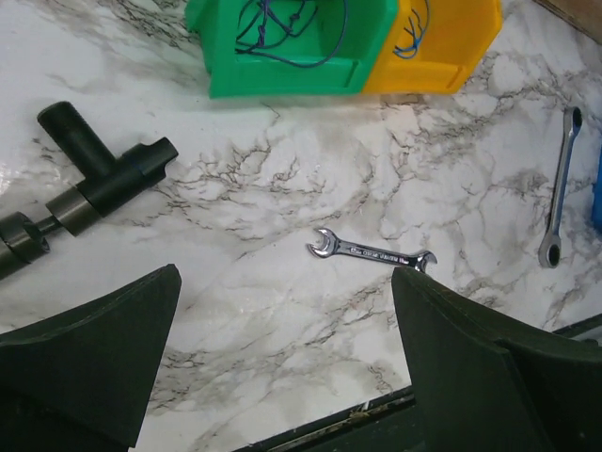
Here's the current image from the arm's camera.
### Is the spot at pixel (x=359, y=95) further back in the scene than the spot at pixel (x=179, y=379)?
yes

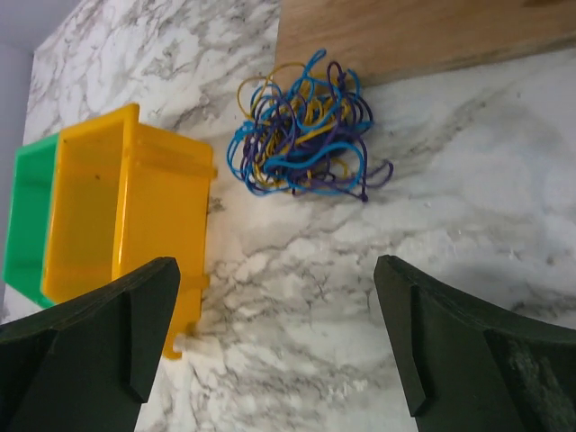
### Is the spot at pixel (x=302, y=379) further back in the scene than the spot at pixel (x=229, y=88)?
no

